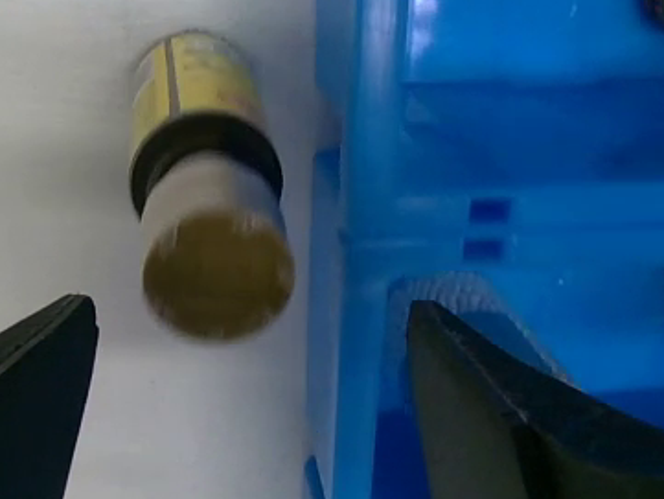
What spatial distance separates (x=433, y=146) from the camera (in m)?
0.206

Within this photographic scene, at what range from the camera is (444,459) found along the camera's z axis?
119mm

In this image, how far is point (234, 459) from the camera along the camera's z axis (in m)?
0.340

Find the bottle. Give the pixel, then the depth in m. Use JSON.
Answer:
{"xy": [205, 199], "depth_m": 0.129}

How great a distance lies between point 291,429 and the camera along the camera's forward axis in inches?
13.38

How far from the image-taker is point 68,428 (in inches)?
5.13

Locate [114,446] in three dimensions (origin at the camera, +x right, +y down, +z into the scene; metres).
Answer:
(-0.099, 0.090, 0.324)

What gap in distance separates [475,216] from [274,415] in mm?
185

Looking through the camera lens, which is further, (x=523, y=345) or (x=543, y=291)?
(x=543, y=291)

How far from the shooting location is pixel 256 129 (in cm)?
16.7

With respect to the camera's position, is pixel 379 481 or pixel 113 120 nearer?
pixel 113 120

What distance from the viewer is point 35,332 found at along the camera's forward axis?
0.117 meters

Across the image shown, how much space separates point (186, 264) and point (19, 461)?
0.138 ft

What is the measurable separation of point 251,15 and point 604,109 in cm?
12.9

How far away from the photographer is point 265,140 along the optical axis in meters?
0.167

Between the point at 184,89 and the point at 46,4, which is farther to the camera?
the point at 46,4

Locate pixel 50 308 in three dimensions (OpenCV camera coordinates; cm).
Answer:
(-5.3, 1.1, 13.3)

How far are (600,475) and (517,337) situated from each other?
0.203 m

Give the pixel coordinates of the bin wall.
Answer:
(341,59)
